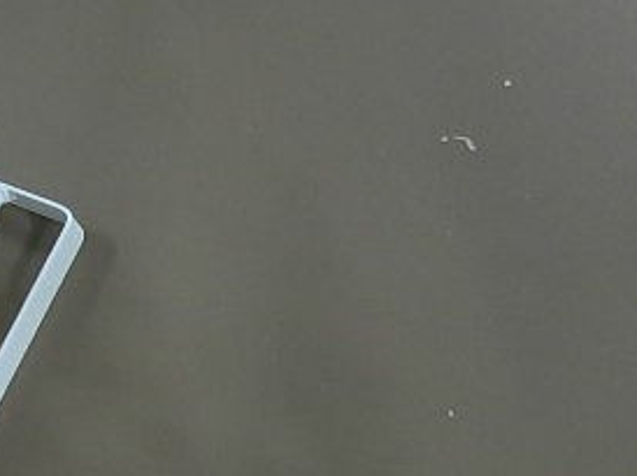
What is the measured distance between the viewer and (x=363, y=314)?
13.30 inches

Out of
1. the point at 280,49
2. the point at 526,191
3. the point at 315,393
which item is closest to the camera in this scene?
the point at 315,393

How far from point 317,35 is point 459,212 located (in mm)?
82

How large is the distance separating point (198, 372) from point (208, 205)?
5.7cm

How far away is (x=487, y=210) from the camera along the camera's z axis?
0.349 meters

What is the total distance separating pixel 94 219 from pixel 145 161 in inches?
1.03

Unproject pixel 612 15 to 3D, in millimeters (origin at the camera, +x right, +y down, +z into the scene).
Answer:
(100, -76, 374)

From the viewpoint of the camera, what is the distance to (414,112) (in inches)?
14.35

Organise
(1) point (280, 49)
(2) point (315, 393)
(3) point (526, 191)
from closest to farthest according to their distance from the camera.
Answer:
(2) point (315, 393)
(3) point (526, 191)
(1) point (280, 49)

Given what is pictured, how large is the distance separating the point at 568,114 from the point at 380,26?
0.072 metres

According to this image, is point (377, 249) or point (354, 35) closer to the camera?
point (377, 249)

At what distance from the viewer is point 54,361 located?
0.338m

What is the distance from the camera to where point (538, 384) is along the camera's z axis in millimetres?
325

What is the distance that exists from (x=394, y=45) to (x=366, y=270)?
83 mm

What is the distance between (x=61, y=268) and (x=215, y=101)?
0.077 metres

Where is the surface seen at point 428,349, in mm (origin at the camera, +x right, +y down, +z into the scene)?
(34, 34, 332)

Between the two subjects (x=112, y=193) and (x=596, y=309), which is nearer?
(x=596, y=309)

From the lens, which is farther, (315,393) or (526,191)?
(526,191)

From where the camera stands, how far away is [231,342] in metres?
0.337

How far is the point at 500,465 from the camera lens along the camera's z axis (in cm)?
31.6

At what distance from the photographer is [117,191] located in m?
0.361

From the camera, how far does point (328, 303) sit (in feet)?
1.116

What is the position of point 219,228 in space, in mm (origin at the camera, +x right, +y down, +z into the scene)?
(-32, -3, 353)
